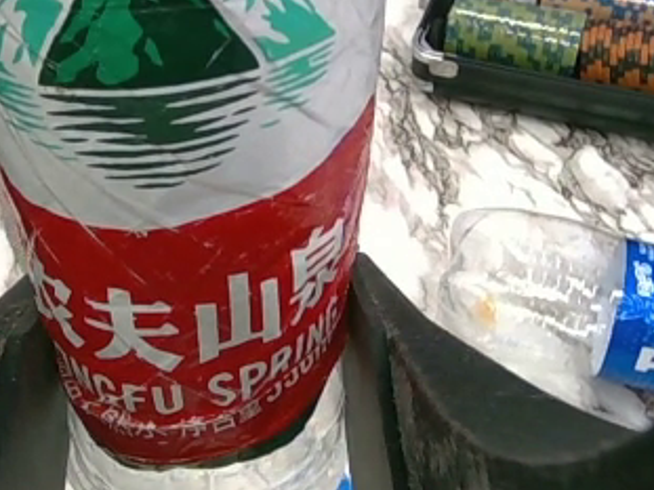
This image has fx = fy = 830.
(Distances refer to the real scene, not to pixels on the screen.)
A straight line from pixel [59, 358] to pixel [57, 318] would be 0.7 cm long.
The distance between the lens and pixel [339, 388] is 14.2 cm.
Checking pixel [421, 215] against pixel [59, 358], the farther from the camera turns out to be pixel [421, 215].
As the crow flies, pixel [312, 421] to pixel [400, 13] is 40.6 cm.
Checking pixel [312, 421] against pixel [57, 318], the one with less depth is pixel [57, 318].
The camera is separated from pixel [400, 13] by 50.2 cm.
